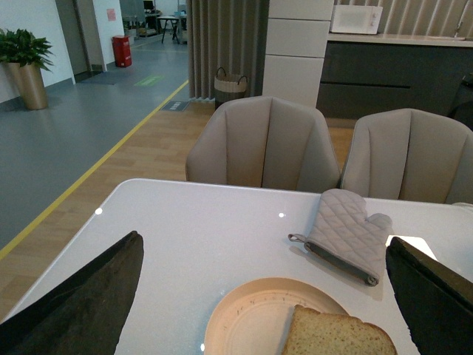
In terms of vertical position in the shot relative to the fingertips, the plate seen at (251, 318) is further down.
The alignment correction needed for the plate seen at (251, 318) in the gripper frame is 16 millimetres to the right and 341 millimetres down.
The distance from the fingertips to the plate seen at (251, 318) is 401 millimetres.
